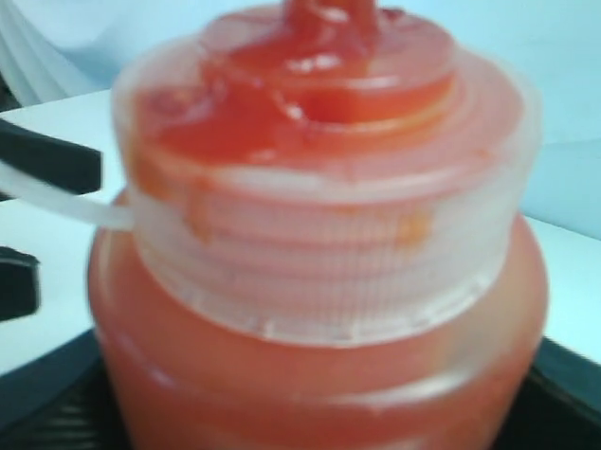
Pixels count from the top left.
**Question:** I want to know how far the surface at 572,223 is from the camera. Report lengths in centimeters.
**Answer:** 42 centimeters

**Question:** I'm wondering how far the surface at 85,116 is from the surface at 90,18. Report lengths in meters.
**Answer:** 0.28 meters

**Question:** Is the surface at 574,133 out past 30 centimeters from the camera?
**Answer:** yes

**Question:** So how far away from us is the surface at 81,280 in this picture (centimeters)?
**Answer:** 38 centimeters

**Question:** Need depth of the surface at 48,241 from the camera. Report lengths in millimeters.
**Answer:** 430 millimeters

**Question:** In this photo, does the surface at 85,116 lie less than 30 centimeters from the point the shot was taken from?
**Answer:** no

